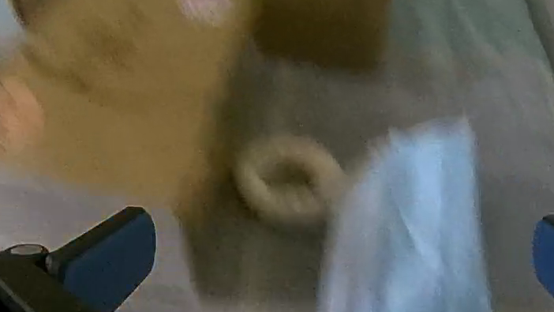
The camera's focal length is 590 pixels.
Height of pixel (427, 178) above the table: 3.7 cm
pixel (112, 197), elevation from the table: 5.7 cm
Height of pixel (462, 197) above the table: 3.8 cm
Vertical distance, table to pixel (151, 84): 5.9 cm
